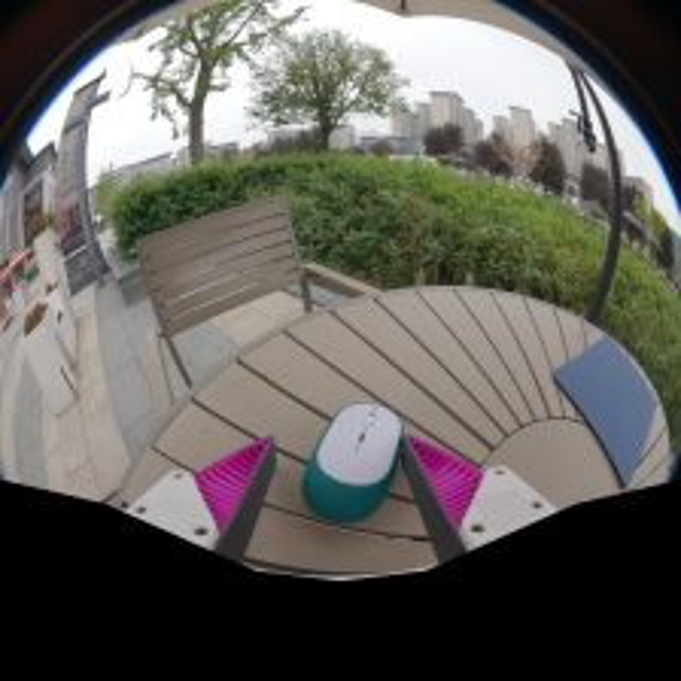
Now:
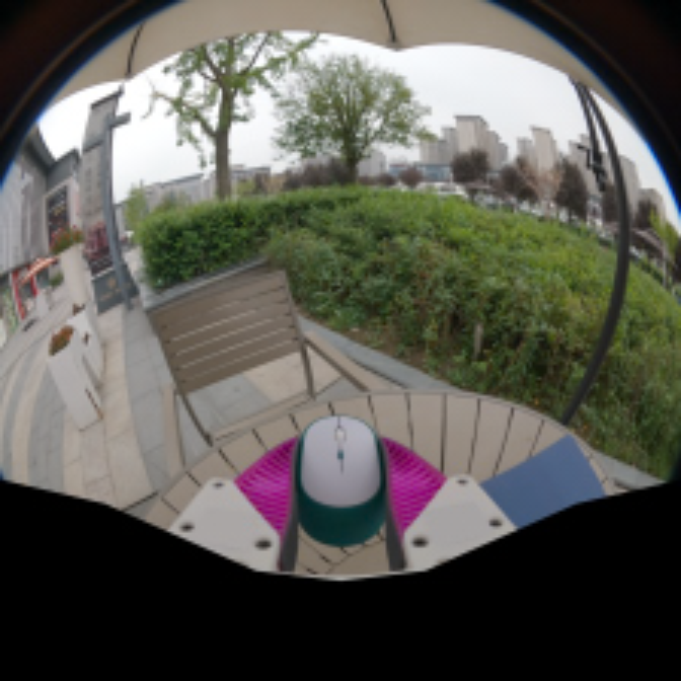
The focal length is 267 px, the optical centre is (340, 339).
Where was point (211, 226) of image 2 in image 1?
[185, 190]
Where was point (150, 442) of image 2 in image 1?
[128, 416]
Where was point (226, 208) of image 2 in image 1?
[201, 172]
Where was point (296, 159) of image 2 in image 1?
[268, 128]
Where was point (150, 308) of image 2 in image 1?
[123, 278]
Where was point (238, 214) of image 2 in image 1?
[213, 177]
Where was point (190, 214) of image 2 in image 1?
[164, 178]
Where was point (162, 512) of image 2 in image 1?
[150, 467]
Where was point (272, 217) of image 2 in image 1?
[246, 180]
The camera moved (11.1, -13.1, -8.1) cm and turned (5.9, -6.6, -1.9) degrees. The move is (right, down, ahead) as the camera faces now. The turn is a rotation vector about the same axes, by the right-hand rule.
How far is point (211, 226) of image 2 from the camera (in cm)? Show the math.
In image 1: (185, 190)
Lens distortion: too large to triangulate
Depth ≈ 256.0 cm
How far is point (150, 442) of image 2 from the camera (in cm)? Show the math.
In image 1: (128, 416)
Lens distortion: too large to triangulate
Depth ≈ 120.5 cm
